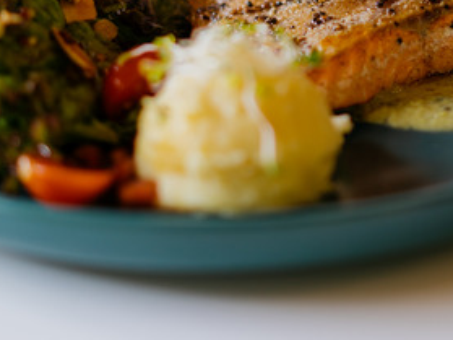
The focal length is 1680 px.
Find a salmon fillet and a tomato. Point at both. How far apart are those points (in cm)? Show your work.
Salmon fillet: at (383, 5), depth ≈ 54.5 cm
Tomato: at (62, 181), depth ≈ 44.3 cm
Difference across the image ≈ 9.6 cm
Depth difference = 54.5 - 44.3 = 10.2 cm
Distance = √(difference across the image² + depth difference²) = √(9.6² + 10.2²) = 14.0 cm
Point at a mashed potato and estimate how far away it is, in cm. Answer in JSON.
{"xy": [237, 127], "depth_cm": 43.6}
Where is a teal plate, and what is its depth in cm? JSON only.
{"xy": [371, 158], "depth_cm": 48.1}
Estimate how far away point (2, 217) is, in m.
0.43
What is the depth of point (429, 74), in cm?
53.8
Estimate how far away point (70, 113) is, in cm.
46.7
